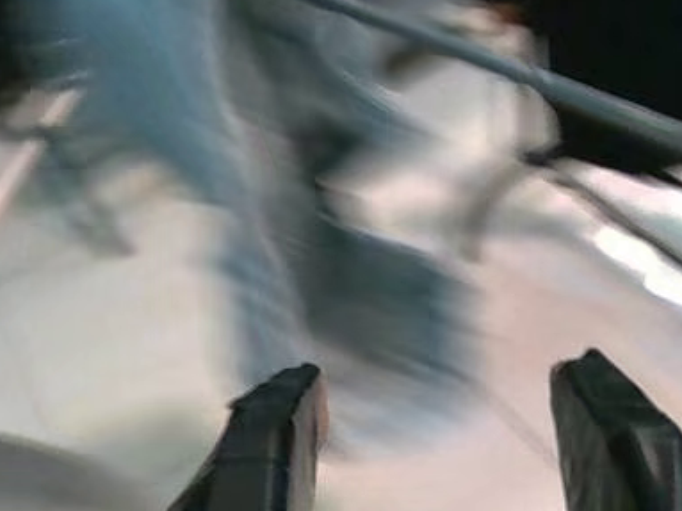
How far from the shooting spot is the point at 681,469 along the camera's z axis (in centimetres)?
7.2

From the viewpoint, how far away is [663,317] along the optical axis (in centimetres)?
96.2

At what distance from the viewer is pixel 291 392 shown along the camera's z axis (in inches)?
3.62

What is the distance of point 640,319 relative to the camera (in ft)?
3.163
